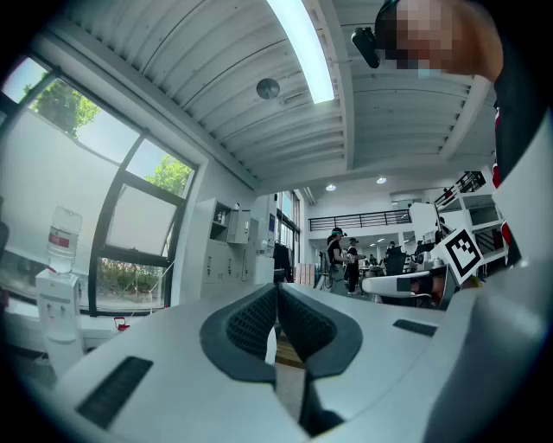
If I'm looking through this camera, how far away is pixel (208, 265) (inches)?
49.0 inches
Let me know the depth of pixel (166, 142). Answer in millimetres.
1398 millimetres
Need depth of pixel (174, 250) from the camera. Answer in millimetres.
1555 millimetres
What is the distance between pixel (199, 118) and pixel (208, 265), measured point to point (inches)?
78.6 inches
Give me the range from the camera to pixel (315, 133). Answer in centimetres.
175.9 centimetres
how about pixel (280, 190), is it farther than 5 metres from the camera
nope
